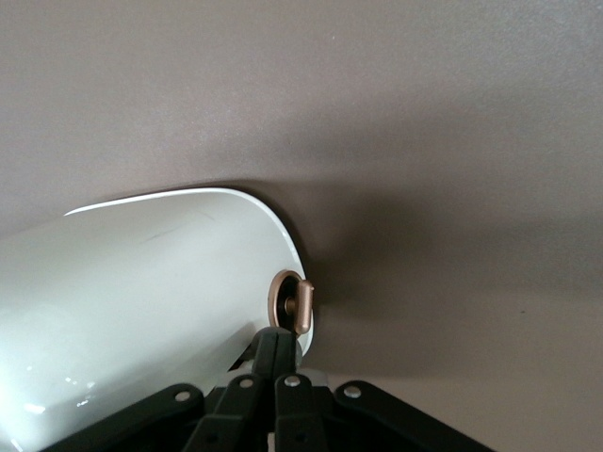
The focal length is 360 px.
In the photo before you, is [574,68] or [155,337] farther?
[574,68]

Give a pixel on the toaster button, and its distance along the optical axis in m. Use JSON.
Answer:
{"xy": [289, 303], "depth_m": 0.197}

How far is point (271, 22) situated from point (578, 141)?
160mm

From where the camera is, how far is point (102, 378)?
0.114m

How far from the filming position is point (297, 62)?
7.67 inches

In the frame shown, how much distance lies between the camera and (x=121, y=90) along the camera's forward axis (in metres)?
0.246

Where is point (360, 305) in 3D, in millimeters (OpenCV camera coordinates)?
(35, 51, 233)

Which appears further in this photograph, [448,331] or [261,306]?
[448,331]

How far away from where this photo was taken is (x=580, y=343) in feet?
0.622

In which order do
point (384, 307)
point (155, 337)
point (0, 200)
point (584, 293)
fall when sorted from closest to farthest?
point (155, 337), point (584, 293), point (384, 307), point (0, 200)

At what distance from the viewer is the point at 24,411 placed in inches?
4.08

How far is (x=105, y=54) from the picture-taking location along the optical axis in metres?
0.240

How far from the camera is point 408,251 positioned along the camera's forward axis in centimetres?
20.8

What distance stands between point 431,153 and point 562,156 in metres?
0.058

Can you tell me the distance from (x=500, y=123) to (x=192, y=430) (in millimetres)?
174

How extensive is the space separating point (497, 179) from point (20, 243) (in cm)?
23.4

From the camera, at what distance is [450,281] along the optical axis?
20.5 cm

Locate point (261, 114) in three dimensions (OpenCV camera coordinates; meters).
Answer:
(-0.026, -0.066, 0.213)
